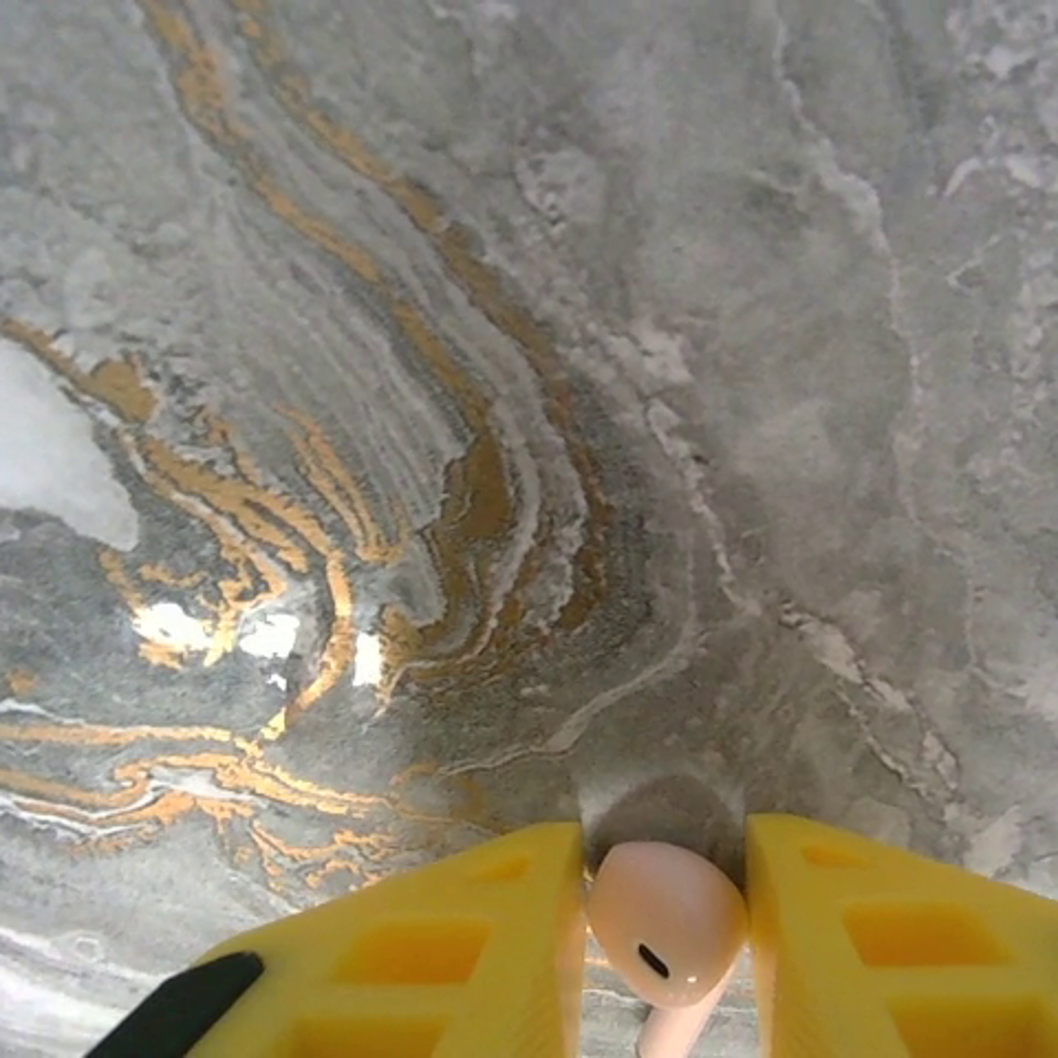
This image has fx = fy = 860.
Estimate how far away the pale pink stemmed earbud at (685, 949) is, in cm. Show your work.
Physical span ~ 1.5 cm
Endpoints: (602, 949), (743, 949)
Apparent span = 743 - 602 = 141 px
Depth = focal length * physical span / apparent span = 860 * 1.5 / 141 = 9.1 cm
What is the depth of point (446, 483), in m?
0.077
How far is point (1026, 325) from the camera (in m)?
0.074
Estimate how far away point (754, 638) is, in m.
0.084
